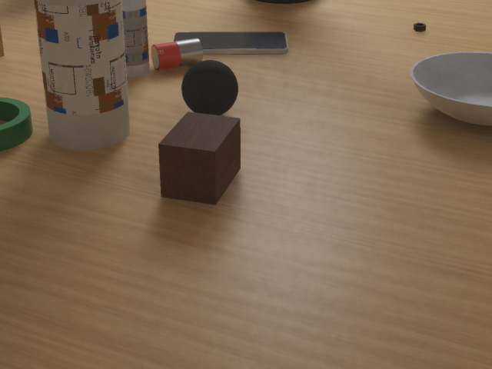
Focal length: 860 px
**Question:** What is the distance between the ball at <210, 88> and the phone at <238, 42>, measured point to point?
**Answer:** 268 mm

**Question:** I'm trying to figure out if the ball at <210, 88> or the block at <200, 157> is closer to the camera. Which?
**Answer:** the block

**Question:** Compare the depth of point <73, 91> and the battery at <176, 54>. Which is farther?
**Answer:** the battery at <176, 54>

